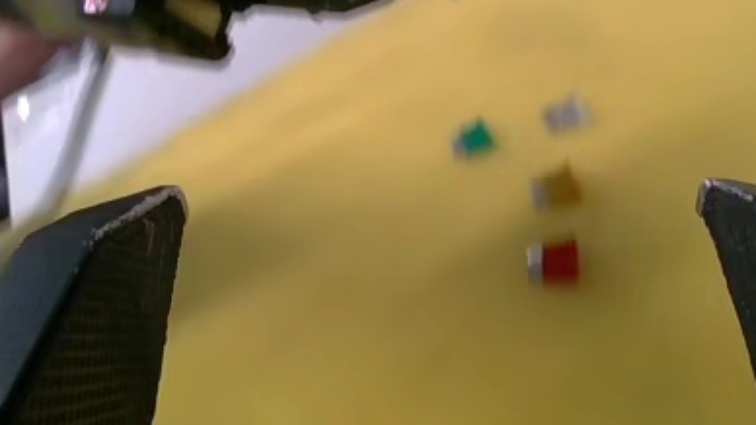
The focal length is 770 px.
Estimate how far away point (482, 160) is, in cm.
33.6
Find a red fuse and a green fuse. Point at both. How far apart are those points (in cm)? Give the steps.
Red fuse: at (552, 262), depth ~ 27.0 cm
Green fuse: at (474, 141), depth ~ 34.4 cm
Difference in the image plane ~ 4.6 cm
Depth difference = 34.4 - 27.0 = 7.4 cm
Straight-line distance = sqrt(difference in the image plane**2 + depth difference**2) = sqrt(4.6**2 + 7.4**2) = 8.7 cm
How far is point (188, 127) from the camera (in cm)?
46.1
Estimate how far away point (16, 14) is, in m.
0.255
